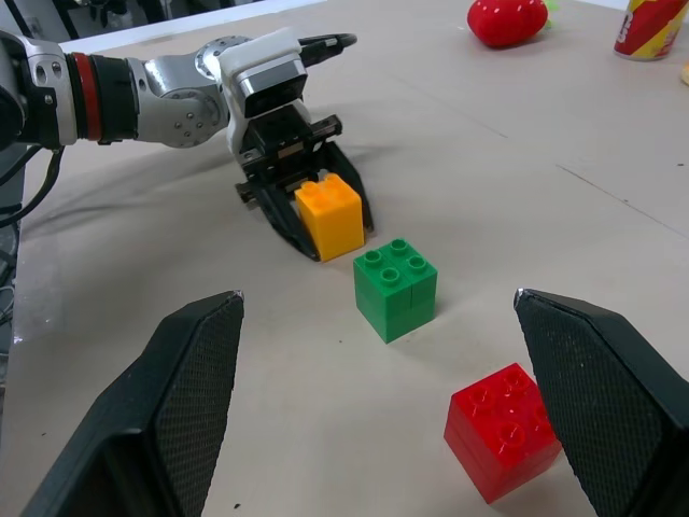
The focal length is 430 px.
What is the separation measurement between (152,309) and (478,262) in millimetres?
198

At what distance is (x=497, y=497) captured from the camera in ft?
0.52

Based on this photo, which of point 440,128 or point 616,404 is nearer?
point 616,404

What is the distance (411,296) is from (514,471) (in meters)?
0.09

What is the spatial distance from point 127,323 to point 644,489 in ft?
0.83

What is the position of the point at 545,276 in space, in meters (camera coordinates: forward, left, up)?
(0.241, -0.118, -0.011)

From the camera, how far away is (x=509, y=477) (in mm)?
146

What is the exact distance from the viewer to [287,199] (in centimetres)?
29.1

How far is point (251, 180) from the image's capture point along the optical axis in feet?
0.96

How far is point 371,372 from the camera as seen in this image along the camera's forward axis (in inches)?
8.15

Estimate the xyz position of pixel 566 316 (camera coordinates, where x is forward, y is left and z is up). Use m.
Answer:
(0.080, -0.043, -0.011)

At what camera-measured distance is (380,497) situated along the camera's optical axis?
16.4 centimetres

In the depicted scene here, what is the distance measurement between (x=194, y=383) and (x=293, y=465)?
125mm

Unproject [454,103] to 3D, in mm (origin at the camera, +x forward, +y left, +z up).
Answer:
(413, -113, 150)

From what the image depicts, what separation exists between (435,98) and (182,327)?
1.342 feet

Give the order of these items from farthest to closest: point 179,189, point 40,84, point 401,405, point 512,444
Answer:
point 179,189
point 40,84
point 401,405
point 512,444

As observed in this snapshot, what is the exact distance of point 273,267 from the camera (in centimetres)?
26.8

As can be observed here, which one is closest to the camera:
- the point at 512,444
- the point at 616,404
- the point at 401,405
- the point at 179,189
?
the point at 616,404

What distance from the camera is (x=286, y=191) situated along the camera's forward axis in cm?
30.1

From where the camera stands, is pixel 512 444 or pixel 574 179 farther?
pixel 574 179

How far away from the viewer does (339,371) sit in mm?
209

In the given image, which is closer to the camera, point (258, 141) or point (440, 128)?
point (258, 141)

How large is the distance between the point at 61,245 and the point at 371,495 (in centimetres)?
27.6
